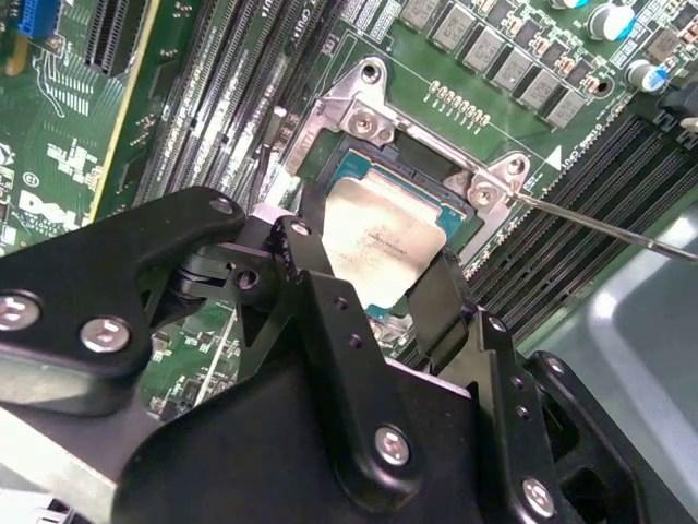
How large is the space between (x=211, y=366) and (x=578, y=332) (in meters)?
0.16

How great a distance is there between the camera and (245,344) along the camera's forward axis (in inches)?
4.11

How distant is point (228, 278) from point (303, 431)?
0.156ft

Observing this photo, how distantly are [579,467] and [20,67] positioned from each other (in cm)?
17.7

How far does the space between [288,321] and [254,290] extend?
0.02 meters

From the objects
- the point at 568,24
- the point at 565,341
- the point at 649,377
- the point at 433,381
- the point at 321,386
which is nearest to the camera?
the point at 321,386

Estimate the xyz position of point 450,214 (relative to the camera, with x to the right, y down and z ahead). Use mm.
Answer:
(34, -15, 143)

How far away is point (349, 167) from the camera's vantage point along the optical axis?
0.446 feet

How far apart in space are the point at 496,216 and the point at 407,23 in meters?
0.07

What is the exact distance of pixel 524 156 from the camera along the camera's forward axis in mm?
139

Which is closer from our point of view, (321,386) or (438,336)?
(321,386)

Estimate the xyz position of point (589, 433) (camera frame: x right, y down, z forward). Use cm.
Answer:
(5.4, 3.9, 9.5)

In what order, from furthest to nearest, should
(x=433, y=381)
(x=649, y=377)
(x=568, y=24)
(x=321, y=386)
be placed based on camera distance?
(x=649, y=377), (x=568, y=24), (x=433, y=381), (x=321, y=386)

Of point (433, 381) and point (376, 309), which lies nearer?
point (433, 381)

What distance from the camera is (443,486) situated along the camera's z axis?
6.8cm

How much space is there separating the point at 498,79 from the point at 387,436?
0.342ft

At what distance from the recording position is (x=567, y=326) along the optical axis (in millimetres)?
176

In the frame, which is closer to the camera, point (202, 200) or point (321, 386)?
point (321, 386)

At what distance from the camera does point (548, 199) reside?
0.487 feet

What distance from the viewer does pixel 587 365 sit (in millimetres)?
161

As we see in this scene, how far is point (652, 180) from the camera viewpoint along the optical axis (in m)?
0.14

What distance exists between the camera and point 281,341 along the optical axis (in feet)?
0.30

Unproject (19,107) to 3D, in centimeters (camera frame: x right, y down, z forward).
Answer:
(-10.3, -4.8, 13.4)
